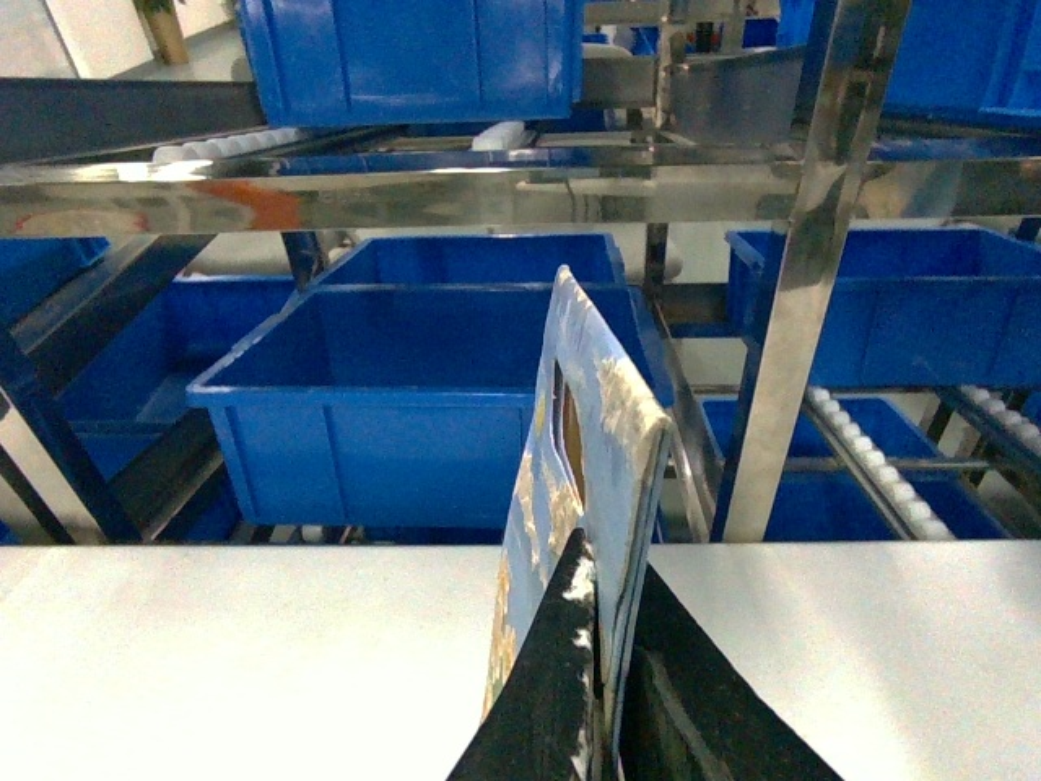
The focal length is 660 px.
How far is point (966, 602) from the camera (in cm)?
55.5
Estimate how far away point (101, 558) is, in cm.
62.4
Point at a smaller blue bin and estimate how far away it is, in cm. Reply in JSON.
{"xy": [431, 259], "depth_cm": 126.3}
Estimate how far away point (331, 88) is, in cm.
69.8
